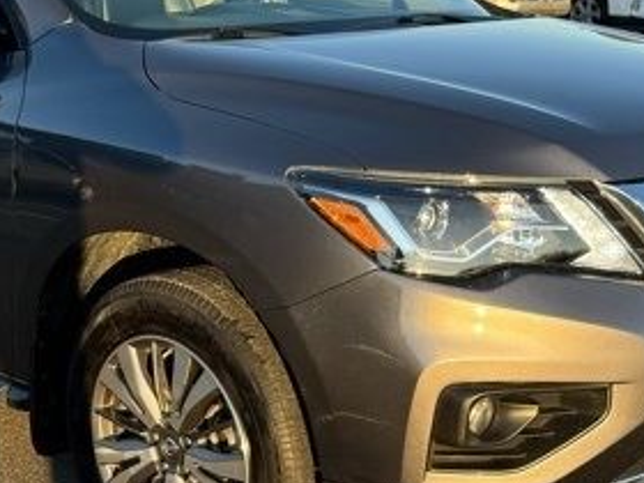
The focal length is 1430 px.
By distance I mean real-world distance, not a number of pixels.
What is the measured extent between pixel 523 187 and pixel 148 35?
1133mm

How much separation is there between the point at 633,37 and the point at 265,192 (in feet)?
5.21

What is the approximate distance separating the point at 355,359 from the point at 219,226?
0.44 meters

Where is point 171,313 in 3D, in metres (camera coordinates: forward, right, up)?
(3.20, -0.34, -0.16)

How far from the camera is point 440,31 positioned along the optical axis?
154 inches

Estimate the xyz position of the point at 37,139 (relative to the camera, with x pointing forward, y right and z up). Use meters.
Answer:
(3.46, -0.69, 0.25)

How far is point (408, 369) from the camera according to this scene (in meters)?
2.84

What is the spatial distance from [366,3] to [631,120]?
1.33 meters

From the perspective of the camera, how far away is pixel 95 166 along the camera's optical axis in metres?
3.33

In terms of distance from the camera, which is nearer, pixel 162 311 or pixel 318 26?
pixel 162 311

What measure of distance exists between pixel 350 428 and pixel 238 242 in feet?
1.52

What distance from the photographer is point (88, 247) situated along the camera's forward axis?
3.48 metres

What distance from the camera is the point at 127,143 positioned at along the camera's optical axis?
328 cm

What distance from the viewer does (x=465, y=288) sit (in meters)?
2.85

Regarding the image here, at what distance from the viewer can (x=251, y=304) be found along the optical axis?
308 cm

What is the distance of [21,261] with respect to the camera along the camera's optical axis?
11.7 ft

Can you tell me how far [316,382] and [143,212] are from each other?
0.59 metres

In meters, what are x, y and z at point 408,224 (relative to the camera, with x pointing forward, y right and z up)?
(2.89, 0.17, 0.03)

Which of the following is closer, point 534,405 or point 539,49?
point 534,405

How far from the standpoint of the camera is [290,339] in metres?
3.01

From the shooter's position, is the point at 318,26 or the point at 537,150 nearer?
the point at 537,150
